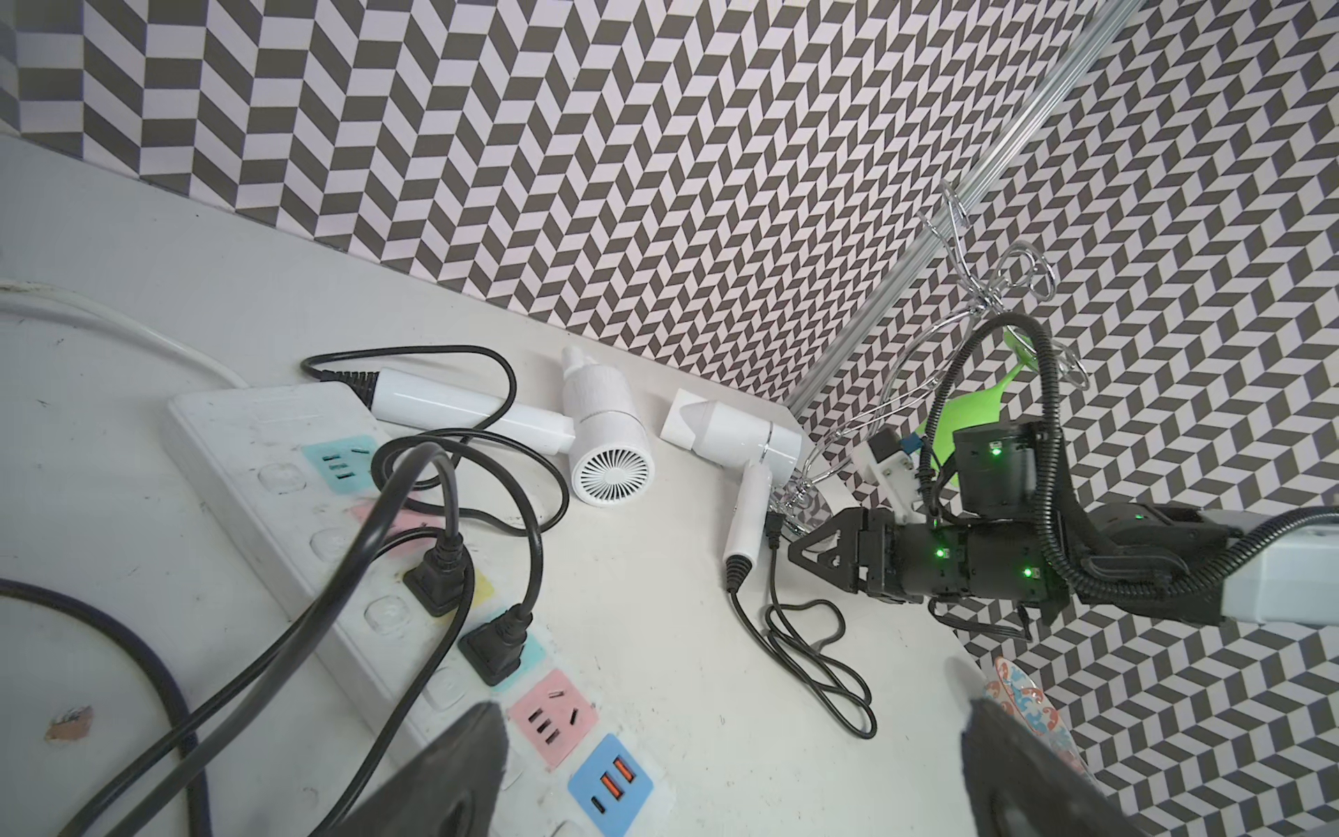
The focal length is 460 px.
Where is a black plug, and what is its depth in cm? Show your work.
Pixel: (495, 643)
Edges: (473, 667), (530, 622)
Apparent size = √((530 - 473)² + (667 - 622)²) = 73 px
Actual size ≈ 3.5 cm
Depth = focal length × actual size / apparent size = 460 × 3.5 / 73 = 22.1 cm
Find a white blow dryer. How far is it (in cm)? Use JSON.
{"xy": [597, 431], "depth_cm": 38.0}
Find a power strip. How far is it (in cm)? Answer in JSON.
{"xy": [272, 451], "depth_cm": 24.2}
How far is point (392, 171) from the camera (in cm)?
42.0
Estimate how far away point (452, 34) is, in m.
0.38
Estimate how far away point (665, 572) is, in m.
0.40
